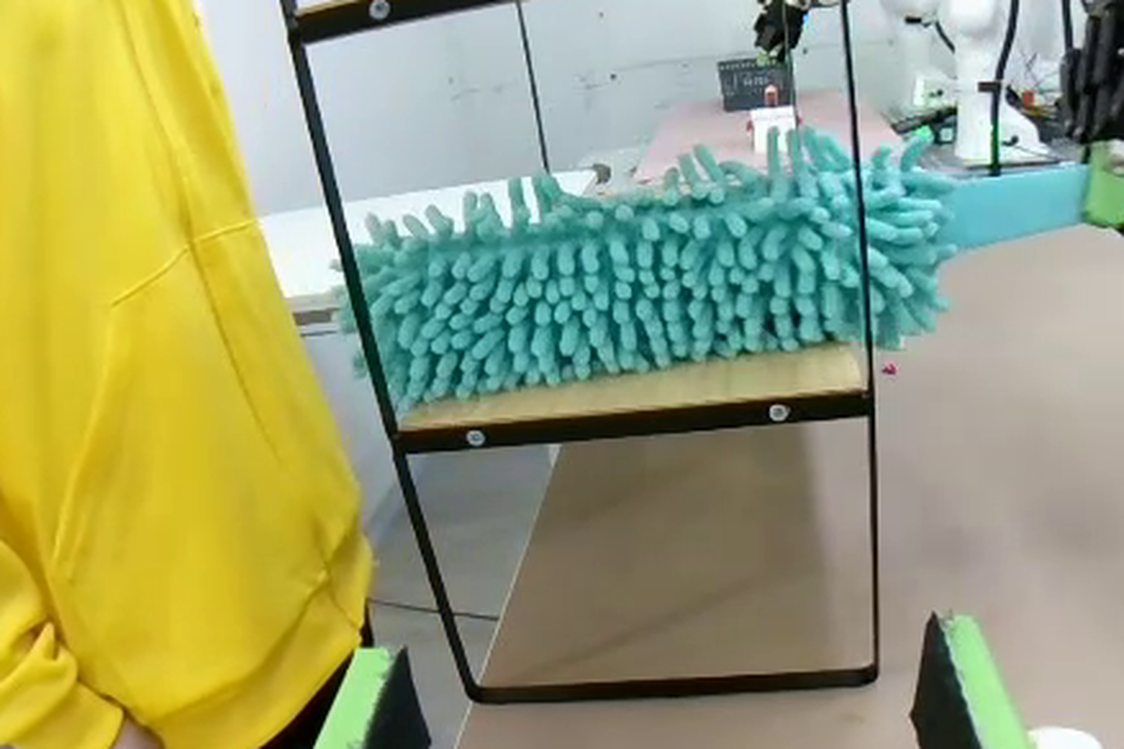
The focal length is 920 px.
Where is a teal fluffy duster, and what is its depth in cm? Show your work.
Location: (727, 260)
Endpoints: (368, 299), (943, 226)
Apparent size = sqrt((943 - 368)^2 + (299 - 226)^2) = 580 px
Actual size: about 24.5 cm
Distance from the camera = focal length * actual size / apparent size = 920 * 24.5 / 580 = 38.9 cm
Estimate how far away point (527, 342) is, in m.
0.390
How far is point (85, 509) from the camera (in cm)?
49.0
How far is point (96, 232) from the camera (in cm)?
48.4
